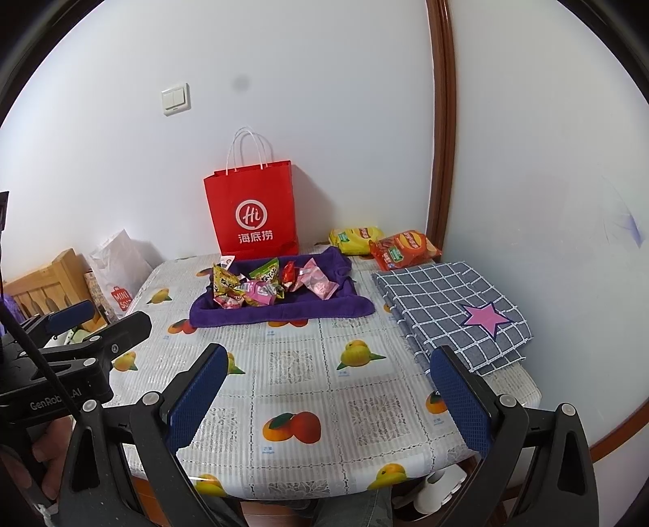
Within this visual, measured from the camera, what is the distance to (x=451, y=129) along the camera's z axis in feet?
2.007

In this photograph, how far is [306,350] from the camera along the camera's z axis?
1.443ft

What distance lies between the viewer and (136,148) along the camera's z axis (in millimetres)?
532

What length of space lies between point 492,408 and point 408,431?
0.971 feet

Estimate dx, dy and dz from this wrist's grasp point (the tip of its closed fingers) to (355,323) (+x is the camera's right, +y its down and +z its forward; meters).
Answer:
(0.050, 0.058, 0.365)

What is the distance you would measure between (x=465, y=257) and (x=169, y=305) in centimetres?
86.6

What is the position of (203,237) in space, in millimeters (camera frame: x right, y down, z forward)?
(-417, -129, 751)

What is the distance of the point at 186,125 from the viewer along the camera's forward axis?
542 mm

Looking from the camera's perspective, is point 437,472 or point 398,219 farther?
point 398,219

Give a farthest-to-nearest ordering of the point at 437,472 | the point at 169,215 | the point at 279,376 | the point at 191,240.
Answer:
the point at 191,240
the point at 169,215
the point at 279,376
the point at 437,472

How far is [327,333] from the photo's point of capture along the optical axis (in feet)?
1.553

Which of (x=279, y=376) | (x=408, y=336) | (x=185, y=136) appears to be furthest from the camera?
(x=185, y=136)

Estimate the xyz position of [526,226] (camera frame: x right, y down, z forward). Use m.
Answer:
(0.447, -0.114, 0.431)

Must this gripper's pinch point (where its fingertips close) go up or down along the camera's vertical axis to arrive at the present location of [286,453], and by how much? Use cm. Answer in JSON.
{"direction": "down", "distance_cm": 20.3}

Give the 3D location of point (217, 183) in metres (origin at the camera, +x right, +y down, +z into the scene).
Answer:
(-0.285, -0.237, 0.560)

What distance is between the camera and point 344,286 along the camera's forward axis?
550mm

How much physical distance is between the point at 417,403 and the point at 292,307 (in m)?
0.295

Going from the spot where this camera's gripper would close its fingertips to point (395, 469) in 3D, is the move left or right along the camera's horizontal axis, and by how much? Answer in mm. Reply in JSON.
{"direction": "right", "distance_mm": 86}

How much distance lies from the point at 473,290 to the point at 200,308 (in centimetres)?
62.1

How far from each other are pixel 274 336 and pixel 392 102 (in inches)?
27.89

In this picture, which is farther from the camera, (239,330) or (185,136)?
(185,136)

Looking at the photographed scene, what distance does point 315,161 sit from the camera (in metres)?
0.680

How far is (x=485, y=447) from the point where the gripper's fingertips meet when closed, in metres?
0.091

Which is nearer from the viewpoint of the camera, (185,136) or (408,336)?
(408,336)

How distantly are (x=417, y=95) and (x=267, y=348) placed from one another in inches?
31.56

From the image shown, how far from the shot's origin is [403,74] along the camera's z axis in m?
0.545

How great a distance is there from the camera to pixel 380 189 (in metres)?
0.755
